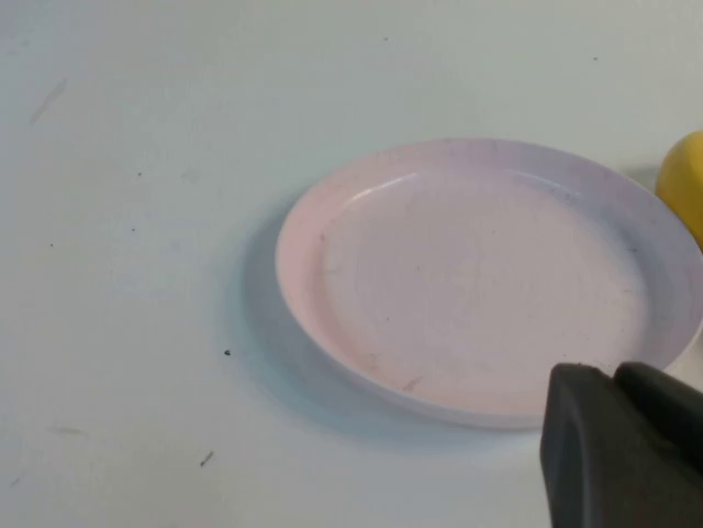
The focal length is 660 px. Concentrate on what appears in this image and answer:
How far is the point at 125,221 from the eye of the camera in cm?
35.8

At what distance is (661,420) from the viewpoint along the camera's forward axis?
0.090 m

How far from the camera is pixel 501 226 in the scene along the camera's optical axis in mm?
340

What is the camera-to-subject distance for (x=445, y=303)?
0.987 ft

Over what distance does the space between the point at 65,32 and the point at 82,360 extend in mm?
369

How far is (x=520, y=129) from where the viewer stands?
1.364 feet

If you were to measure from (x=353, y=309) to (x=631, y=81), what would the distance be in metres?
0.288

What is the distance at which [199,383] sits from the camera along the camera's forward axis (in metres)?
0.275

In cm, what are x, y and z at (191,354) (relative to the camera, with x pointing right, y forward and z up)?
(-6.7, 28.7, -3.3)

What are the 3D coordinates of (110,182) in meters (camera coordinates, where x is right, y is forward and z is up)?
(-0.136, 0.385, 0.056)

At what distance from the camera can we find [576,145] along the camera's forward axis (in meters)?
0.400

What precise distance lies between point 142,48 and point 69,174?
0.172m

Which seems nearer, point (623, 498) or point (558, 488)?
point (623, 498)

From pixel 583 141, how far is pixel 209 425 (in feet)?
0.917

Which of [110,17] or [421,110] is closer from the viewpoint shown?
[421,110]

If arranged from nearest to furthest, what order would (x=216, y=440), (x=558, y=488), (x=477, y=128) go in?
(x=558, y=488) < (x=216, y=440) < (x=477, y=128)

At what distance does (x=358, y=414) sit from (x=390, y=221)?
0.118 meters

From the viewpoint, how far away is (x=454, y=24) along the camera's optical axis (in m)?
0.538

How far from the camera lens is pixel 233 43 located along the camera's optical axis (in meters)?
0.523

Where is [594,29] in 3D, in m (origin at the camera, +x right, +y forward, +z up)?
(0.192, 0.523, 0.194)

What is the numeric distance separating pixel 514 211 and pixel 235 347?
16.1 cm

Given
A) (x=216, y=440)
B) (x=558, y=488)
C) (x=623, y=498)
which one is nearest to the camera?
(x=623, y=498)
